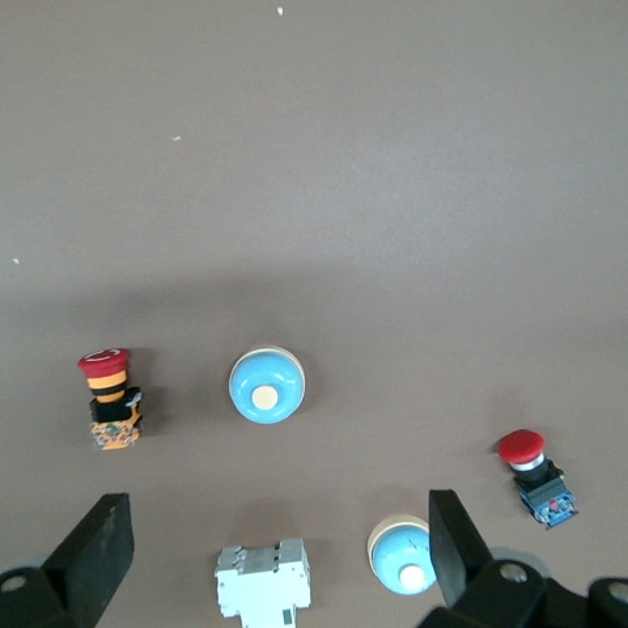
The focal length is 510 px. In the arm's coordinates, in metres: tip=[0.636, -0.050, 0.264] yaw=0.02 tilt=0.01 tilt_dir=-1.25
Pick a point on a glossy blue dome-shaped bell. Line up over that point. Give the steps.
Glossy blue dome-shaped bell: pixel (267, 376)
Where the gripper would land: (296, 347)
Gap right in the picture ≈ -0.022 m
Gap up in the picture ≈ -0.017 m
Picture right, in the arm's axes = (cos(yaw), sin(yaw)) = (cos(0.02), sin(0.02)) = (1.000, 0.020)
Picture up, in the arm's axes = (-sin(yaw), cos(yaw)) = (-0.020, 1.000)
Move = gap right × picture right + gap up × picture up = -0.022 × (1.000, 0.020) + (-0.017) × (-0.020, 1.000) = (-0.022, -0.017) m
New position = tip + move = (0.636, -0.050) + (-0.022, -0.017) = (0.614, -0.067) m
Distance to move = √((-0.022)² + (-0.017)²) = 0.028 m
Lined up before moving (within 0.02 m)? 0.028 ≥ 0.02, so no
